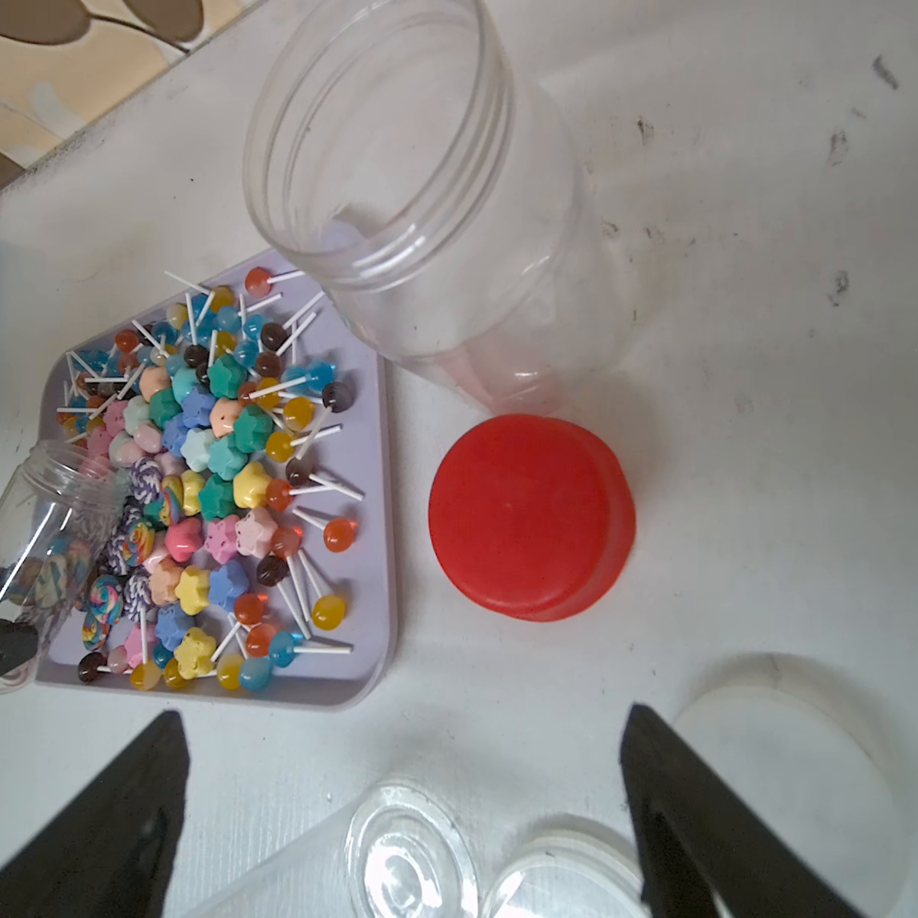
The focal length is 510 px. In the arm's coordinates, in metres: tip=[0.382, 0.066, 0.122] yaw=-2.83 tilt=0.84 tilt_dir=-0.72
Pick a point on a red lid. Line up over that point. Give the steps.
Red lid: pixel (528, 492)
Where the gripper would land: (546, 662)
Gap right in the image: about 0.007 m, after correcting for the viewing angle (in raw pixels, the point is left of the landing spot)
Gap up in the image: about 0.054 m
Image right, in the arm's axes = (cos(yaw), sin(yaw)) = (cos(-2.83), sin(-2.83)) = (-0.952, -0.307)
Image up, in the arm's axes = (-sin(yaw), cos(yaw)) = (0.307, -0.952)
Move = gap right * image right + gap up * image up = 0.007 * (-0.952, -0.307) + 0.054 * (0.307, -0.952) = (0.010, -0.054) m
Target = tip + move = (0.382, 0.066) + (0.010, -0.054) = (0.392, 0.012) m
Length of the move = sqrt(0.010^2 + (-0.054)^2) = 0.055 m
Already lined up (within 0.02 m)? 0.055 >= 0.02, so no
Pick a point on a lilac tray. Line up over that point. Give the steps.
Lilac tray: pixel (325, 680)
Where the gripper would land: (546, 662)
Gap right in the image: about -0.099 m
Gap up in the image: about -0.015 m
Image right, in the arm's axes = (cos(yaw), sin(yaw)) = (cos(-2.83), sin(-2.83)) = (-0.952, -0.307)
Image up, in the arm's axes = (-sin(yaw), cos(yaw)) = (0.307, -0.952)
Move = gap right * image right + gap up * image up = -0.099 * (-0.952, -0.307) + (-0.015) * (0.307, -0.952) = (0.090, 0.045) m
Target = tip + move = (0.382, 0.066) + (0.090, 0.045) = (0.472, 0.111) m
Length of the move = sqrt(0.090^2 + 0.045^2) = 0.101 m
Already lined up (within 0.02 m)? 0.101 >= 0.02, so no
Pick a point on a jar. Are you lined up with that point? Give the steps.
Jar: pixel (24, 581)
Where the gripper would land: (546, 662)
Gap right in the image: about -0.279 m
Gap up in the image: about 0.025 m
Image right, in the arm's axes = (cos(yaw), sin(yaw)) = (cos(-2.83), sin(-2.83)) = (-0.952, -0.307)
Image up, in the arm's axes = (-sin(yaw), cos(yaw)) = (0.307, -0.952)
Move = gap right * image right + gap up * image up = -0.279 * (-0.952, -0.307) + 0.025 * (0.307, -0.952) = (0.273, 0.062) m
Target = tip + move = (0.382, 0.066) + (0.273, 0.062) = (0.655, 0.128) m
Length of the move = sqrt(0.273^2 + 0.062^2) = 0.280 m
Lined up (within 0.02 m)? 0.280 >= 0.02, so no
